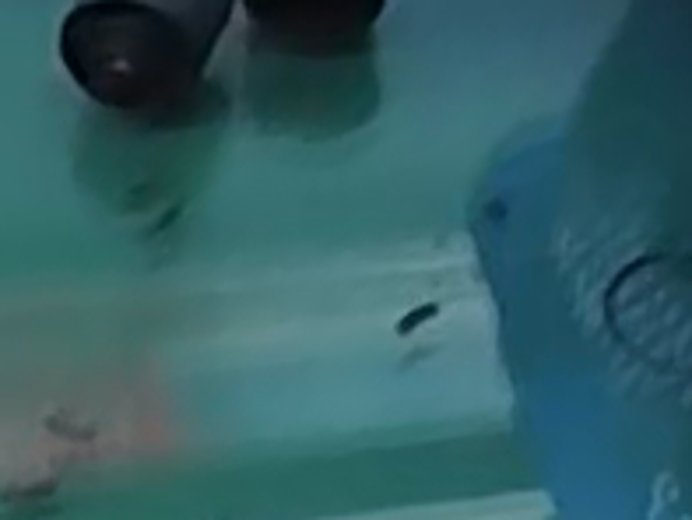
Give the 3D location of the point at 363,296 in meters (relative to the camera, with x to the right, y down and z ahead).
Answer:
(0.006, 0.013, 0.785)

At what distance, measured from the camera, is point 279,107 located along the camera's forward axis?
49.0 centimetres

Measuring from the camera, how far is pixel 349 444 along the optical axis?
791 mm

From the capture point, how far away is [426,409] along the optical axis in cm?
78.2

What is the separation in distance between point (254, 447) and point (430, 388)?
6.9cm

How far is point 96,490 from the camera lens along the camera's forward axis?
0.80 metres

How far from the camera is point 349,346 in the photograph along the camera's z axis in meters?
0.79

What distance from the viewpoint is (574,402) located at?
1.781 ft

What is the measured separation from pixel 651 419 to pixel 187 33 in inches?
6.17

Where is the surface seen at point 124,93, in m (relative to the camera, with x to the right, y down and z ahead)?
(-0.046, -0.035, 0.451)

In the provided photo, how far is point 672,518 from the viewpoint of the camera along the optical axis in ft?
1.72

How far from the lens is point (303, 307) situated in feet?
2.58

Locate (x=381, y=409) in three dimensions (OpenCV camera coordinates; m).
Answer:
(0.013, 0.054, 0.787)

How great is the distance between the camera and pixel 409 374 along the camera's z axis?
0.78m
